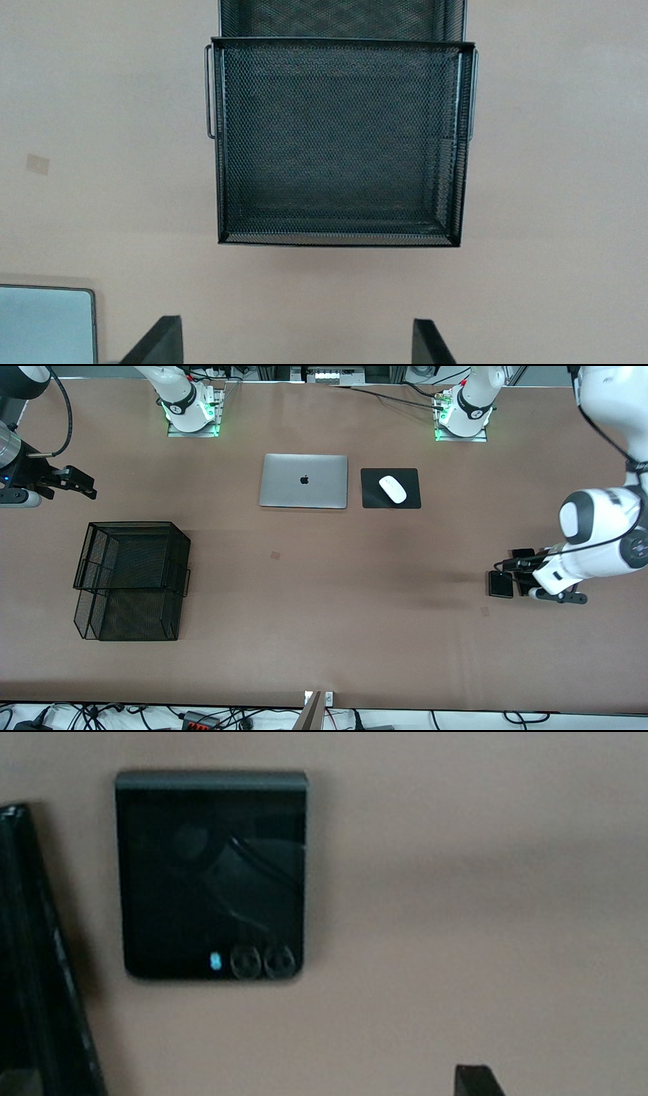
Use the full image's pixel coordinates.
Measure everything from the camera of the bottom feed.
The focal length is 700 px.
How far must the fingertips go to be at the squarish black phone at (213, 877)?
11.3 cm
